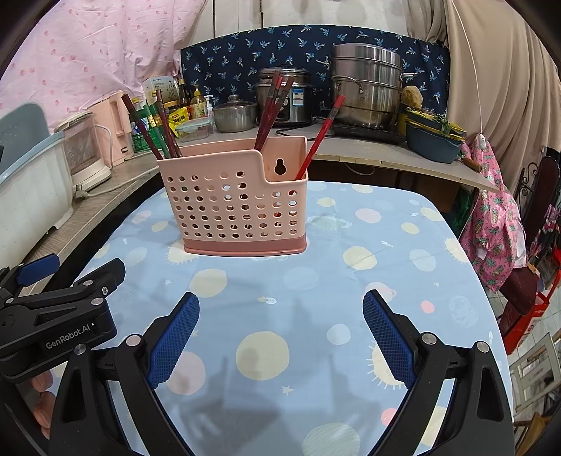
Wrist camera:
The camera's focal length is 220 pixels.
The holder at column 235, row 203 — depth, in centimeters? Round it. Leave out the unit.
25
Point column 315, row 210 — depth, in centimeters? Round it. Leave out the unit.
38
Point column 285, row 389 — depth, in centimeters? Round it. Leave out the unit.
16
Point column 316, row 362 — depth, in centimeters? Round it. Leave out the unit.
18
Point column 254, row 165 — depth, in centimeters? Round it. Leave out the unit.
22
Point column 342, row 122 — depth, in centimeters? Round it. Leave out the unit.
70
